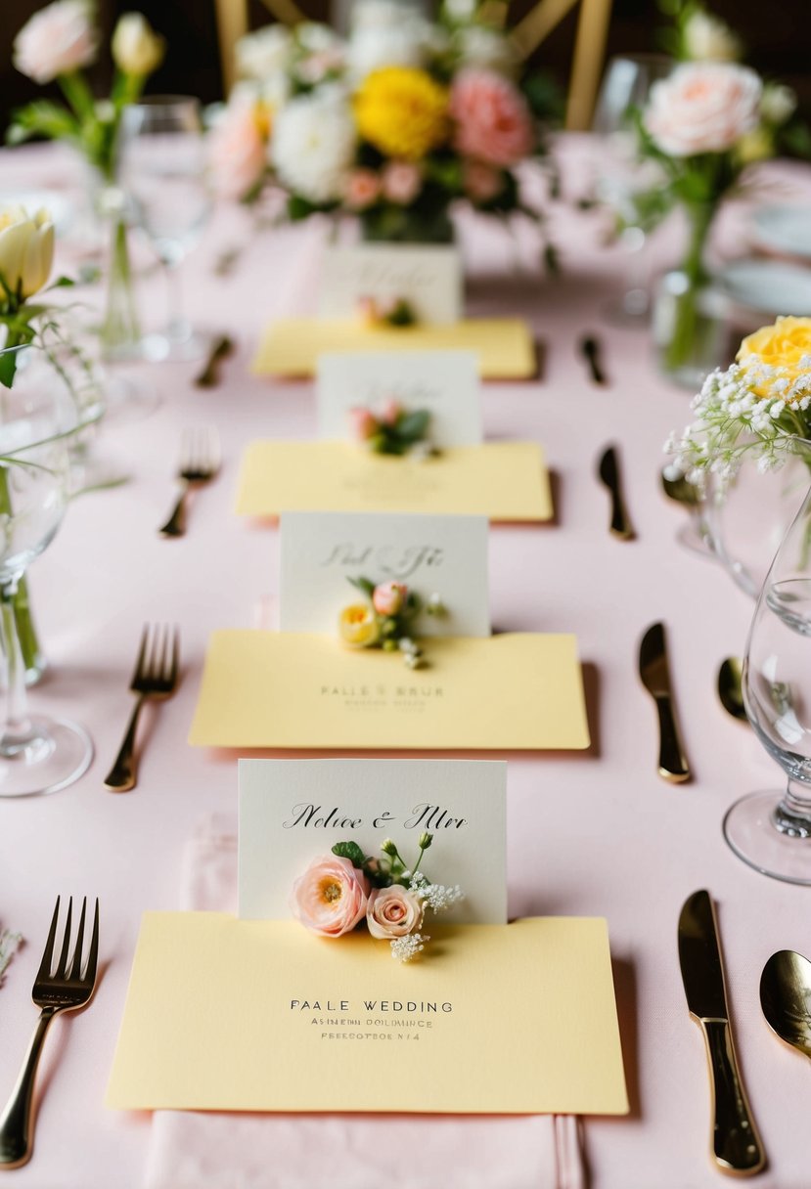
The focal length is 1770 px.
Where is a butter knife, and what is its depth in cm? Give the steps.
Location: (717, 1038)
Edges: (691, 896), (743, 1173)
Span in pixels = √((743 − 691)² + (1173 − 896)²) = 282 px
Physical span ≈ 10.8 cm
Distance from the camera = focal length × physical span / span in pixels = 1770 × 10.8 / 282 = 67.8 cm
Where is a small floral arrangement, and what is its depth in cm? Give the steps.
Location: (371, 896)
Edges: (292, 888), (463, 899)
Span in pixels = √((463 − 292)² + (899 − 888)²) = 171 px
Physical span ≈ 6.7 cm
Distance from the camera = focal length × physical span / span in pixels = 1770 × 6.7 / 171 = 69.4 cm
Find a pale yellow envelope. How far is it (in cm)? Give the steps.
Location: (368, 1019)
Edges: (125, 1019), (613, 1023)
Span in pixels = √((613 − 125)² + (1023 − 1019)²) = 488 px
Physical span ≈ 18.5 cm
Distance from the camera = focal length × physical span / span in pixels = 1770 × 18.5 / 488 = 67.1 cm
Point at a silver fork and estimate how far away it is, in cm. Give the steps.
Location: (147, 687)
Edges: (115, 792), (166, 627)
Span in pixels = √((166 − 115)² + (792 − 627)²) = 173 px
Physical span ≈ 8.4 cm
Distance from the camera = focal length × physical span / span in pixels = 1770 × 8.4 / 173 = 85.9 cm
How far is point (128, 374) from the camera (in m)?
1.202
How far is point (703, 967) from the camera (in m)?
0.703
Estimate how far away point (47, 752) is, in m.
0.811
